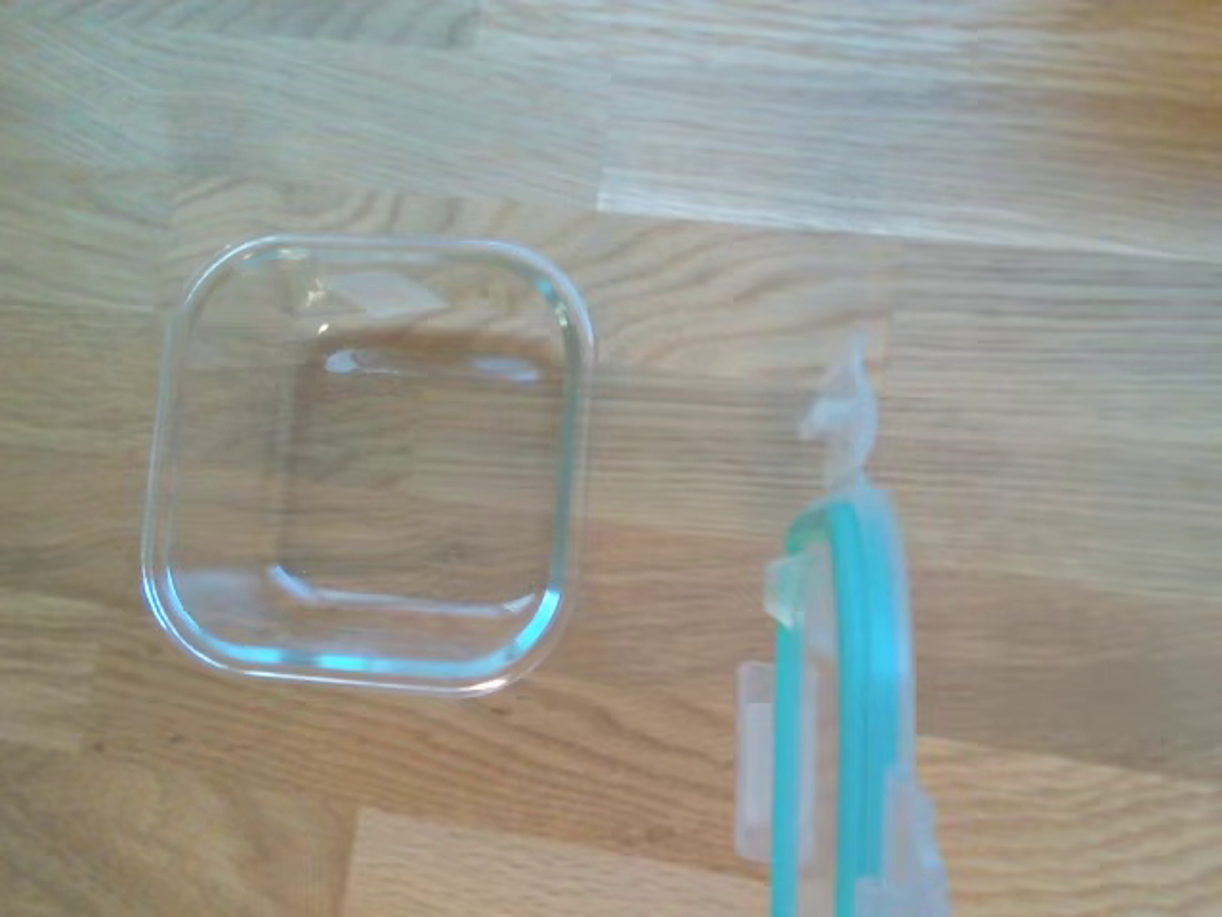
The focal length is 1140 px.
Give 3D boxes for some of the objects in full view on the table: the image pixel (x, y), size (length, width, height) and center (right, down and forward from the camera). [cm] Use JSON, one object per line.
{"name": "clear glass container", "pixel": [367, 461], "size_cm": [14.8, 14.2, 5.0], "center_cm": [-8.7, -0.6, 36.2]}

